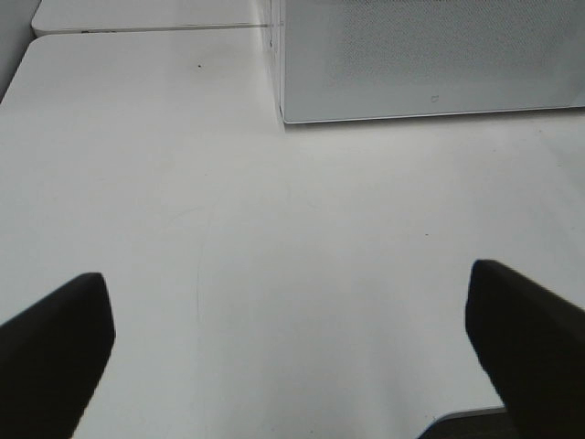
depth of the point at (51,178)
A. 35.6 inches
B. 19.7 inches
B
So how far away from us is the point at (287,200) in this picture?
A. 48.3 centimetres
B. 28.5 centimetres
A
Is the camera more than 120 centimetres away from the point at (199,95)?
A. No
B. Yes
A
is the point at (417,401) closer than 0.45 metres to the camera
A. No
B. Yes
B
